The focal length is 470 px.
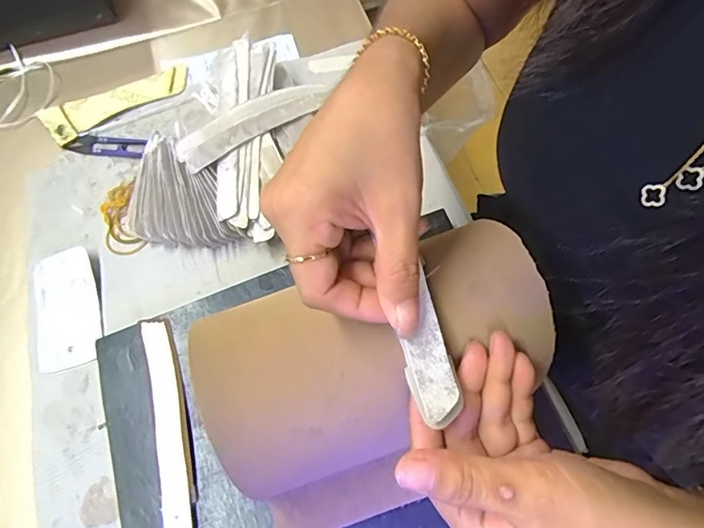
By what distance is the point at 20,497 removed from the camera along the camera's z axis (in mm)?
351

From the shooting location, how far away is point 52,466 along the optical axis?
357mm

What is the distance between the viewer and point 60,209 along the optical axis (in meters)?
0.450

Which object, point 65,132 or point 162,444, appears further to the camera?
point 65,132

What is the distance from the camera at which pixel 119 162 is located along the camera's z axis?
47.0cm

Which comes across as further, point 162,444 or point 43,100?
point 43,100

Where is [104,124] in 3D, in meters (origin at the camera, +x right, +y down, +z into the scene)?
(-0.254, -0.143, 0.486)

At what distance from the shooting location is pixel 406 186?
202 millimetres

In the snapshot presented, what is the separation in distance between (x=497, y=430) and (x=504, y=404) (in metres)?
0.013

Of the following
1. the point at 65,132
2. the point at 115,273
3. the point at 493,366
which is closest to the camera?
the point at 493,366

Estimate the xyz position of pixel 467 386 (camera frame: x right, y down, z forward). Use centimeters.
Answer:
(5.7, 6.0, 23.3)

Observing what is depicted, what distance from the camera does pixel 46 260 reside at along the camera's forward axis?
0.421 m

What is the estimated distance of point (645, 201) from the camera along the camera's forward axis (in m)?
0.196

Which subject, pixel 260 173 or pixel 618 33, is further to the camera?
pixel 260 173

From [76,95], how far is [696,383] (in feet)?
1.903

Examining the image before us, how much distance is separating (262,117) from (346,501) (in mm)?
320

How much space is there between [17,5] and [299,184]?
1.811ft

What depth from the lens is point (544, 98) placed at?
0.721 feet

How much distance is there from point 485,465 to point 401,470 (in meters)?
0.035

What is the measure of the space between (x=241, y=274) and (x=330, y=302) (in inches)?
9.07

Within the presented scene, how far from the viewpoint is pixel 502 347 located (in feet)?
0.759

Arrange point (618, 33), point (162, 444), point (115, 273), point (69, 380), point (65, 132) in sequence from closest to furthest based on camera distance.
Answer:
point (618, 33), point (162, 444), point (69, 380), point (115, 273), point (65, 132)

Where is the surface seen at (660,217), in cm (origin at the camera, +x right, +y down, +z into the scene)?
(12.6, -1.9, 19.3)
